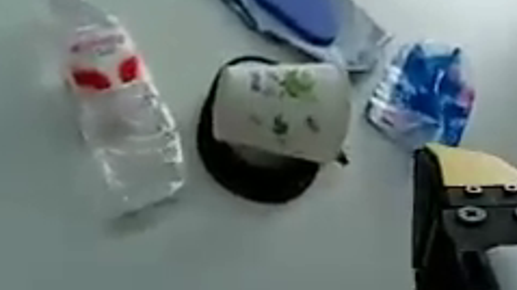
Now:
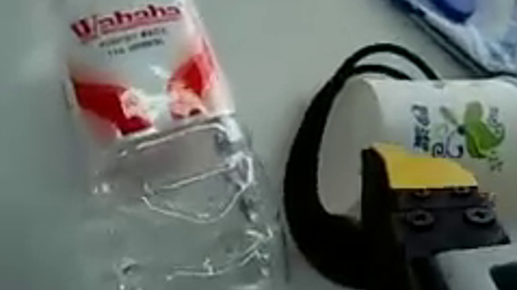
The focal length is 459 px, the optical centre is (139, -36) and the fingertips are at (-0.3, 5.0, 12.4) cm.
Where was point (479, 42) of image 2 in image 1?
[337, 56]
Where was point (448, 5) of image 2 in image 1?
[313, 35]
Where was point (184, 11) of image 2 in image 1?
[124, 37]
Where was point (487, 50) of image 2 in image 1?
[344, 61]
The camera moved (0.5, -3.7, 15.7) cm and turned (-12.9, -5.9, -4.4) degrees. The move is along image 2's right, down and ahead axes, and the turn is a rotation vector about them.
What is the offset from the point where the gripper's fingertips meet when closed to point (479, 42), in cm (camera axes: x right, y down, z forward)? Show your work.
Same point in image 1: (337, 56)
Lens distortion: too large to triangulate
Depth by eye ~ 23.8 cm
Right of the camera ~ 22.3 cm
Down from the camera ~ 5.1 cm
From the fingertips = (right, down, depth) - fingertips = (22.3, 5.1, 23.8) - (-0.3, 5.0, 12.4) = (22.6, 0.1, 11.4) cm
Would the fingertips close on that exact spot? no
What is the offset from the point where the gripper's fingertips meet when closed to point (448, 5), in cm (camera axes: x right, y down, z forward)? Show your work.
Same point in image 1: (313, 35)
Lens distortion: too large to triangulate
Depth by eye ~ 24.9 cm
Right of the camera ~ 20.1 cm
Down from the camera ~ 2.7 cm
From the fingertips = (right, down, depth) - fingertips = (20.1, 2.7, 24.9) - (-0.3, 5.0, 12.4) = (20.4, -2.3, 12.5) cm
Would the fingertips close on that exact spot? no
